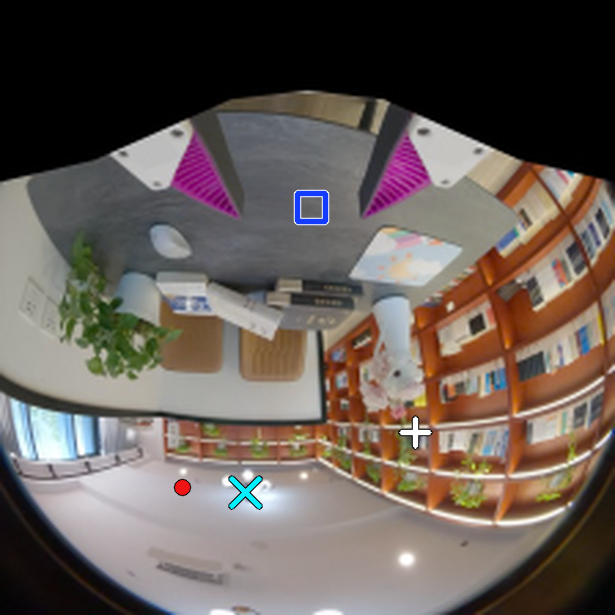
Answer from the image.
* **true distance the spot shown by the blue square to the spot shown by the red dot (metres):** 3.73
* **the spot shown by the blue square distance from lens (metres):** 0.39
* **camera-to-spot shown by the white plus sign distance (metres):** 1.93
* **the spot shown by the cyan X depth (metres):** 2.51
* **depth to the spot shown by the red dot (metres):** 2.28
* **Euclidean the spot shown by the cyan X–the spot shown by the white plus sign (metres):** 2.42
